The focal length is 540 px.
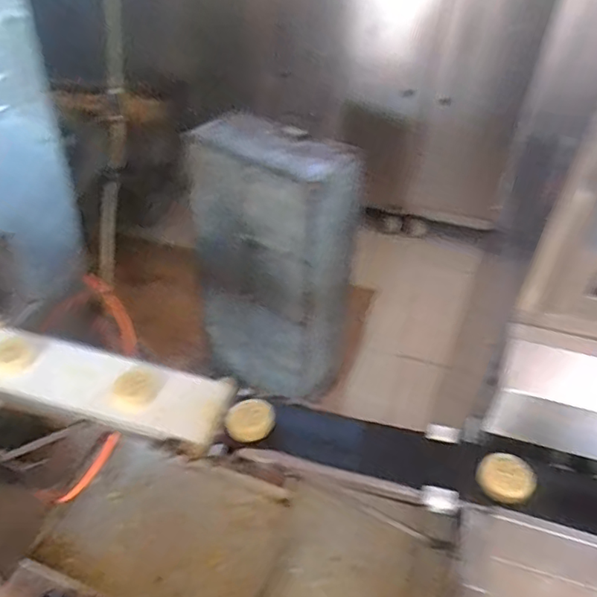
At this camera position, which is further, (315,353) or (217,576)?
(315,353)

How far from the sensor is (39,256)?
110.4cm

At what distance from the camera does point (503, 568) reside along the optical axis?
771mm

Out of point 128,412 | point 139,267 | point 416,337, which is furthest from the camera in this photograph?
point 416,337

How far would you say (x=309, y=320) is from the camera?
149.1 centimetres

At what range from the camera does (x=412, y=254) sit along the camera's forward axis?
2272 millimetres

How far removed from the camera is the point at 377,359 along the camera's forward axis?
1.97m

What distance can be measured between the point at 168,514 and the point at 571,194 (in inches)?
50.44

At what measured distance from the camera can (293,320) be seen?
1.51 metres

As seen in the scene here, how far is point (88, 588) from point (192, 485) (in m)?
0.36

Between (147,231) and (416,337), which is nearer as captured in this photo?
(147,231)

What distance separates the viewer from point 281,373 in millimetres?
1696

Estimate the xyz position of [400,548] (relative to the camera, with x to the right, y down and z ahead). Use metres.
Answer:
(0.243, 0.597, 1.300)

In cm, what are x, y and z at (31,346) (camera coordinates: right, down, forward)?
(-47.7, 8.6, 97.3)

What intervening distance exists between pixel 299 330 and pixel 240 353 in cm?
32.0

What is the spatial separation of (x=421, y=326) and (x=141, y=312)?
115.5cm

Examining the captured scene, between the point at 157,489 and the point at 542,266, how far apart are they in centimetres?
121.5

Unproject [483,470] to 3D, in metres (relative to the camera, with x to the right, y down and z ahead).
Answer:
(0.281, 0.260, 0.826)

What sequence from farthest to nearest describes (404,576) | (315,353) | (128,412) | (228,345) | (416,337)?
(416,337) > (228,345) > (315,353) > (404,576) > (128,412)

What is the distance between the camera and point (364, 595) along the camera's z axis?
1304 mm

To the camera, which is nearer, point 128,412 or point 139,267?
point 128,412

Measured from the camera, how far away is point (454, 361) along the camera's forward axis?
4.963ft

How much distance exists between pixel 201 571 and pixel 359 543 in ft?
1.39
